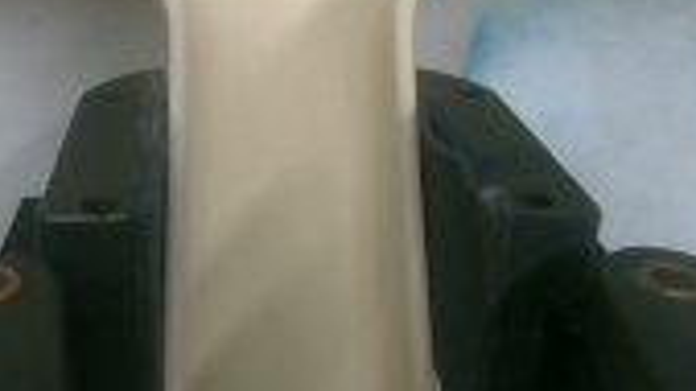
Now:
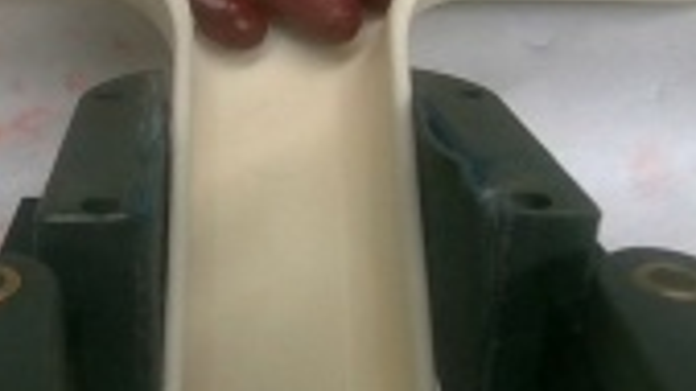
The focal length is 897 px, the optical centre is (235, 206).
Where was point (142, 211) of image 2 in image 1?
on the gripper
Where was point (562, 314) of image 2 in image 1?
on the gripper
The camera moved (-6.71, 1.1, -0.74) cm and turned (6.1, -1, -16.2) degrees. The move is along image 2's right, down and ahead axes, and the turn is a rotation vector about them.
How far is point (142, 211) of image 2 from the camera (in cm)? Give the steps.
Match in image 1: it moves with the camera, so can't triangulate
Depth ≈ 7.3 cm
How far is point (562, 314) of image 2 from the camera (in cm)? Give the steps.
Match in image 1: it moves with the camera, so can't triangulate
Depth ≈ 7.5 cm
